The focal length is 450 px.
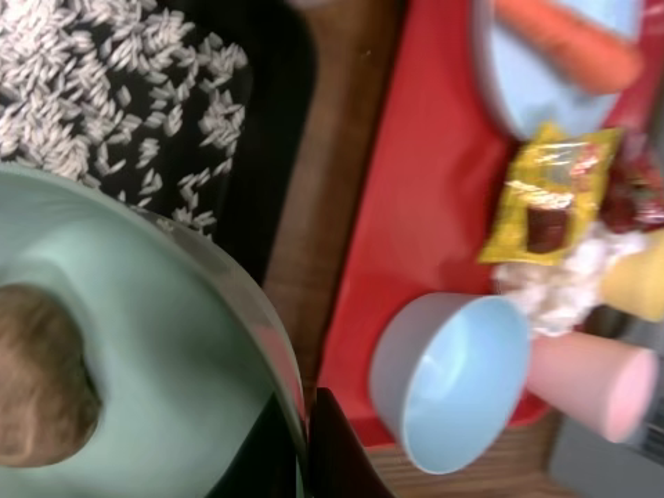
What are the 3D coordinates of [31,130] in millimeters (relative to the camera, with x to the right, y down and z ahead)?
(-110, -43, 157)

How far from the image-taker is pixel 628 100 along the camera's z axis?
1.378 ft

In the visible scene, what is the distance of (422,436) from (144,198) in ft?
0.78

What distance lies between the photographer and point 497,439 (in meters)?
0.42

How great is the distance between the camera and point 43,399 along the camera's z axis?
11.4cm

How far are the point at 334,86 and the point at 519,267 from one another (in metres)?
0.19

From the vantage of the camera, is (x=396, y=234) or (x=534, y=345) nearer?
(x=396, y=234)

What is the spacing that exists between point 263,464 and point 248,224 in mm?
142

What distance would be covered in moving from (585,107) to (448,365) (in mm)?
231

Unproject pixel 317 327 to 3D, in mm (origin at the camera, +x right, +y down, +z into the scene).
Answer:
(-9, 46, 264)

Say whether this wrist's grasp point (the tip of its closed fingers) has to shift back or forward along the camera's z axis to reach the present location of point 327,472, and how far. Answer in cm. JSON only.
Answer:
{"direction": "back", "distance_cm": 3.4}

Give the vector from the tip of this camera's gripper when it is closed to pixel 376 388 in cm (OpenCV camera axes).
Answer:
(3.5, 5.4, 19.1)

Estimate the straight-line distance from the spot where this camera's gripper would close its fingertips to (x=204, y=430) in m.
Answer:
0.04

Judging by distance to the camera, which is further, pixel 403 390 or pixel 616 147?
pixel 616 147

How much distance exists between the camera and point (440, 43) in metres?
0.27

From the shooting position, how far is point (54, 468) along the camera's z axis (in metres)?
0.12

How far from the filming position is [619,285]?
0.33 meters

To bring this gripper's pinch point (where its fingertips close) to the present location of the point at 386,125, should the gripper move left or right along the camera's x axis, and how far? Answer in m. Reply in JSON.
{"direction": "right", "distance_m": 0.037}

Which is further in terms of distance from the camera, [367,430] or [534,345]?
[534,345]

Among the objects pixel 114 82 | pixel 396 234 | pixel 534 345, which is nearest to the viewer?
pixel 114 82

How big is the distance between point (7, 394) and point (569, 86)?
0.40 metres

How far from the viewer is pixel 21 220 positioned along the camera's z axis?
10.6 cm

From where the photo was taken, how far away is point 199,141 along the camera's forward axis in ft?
0.65

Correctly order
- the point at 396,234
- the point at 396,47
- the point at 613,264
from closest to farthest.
the point at 396,47, the point at 396,234, the point at 613,264

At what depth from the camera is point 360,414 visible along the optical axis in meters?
0.30

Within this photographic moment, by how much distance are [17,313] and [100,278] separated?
0.077ft

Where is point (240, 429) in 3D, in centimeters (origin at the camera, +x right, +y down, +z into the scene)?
(-2.4, 4.8, 11.6)
